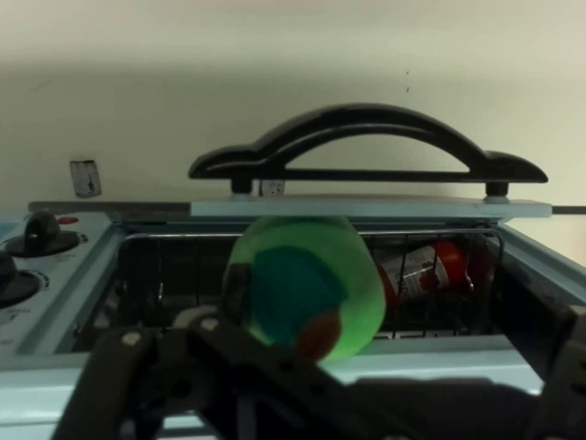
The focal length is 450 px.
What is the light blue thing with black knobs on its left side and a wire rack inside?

It looks like a toaster oven.

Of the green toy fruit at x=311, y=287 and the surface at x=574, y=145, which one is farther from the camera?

surface at x=574, y=145

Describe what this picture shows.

A dark gripper is in front of a light blue toaster oven with a black handle, with a rounded green object at its opening and a red container on the rack inside.

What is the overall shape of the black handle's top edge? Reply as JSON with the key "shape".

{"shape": "arched"}

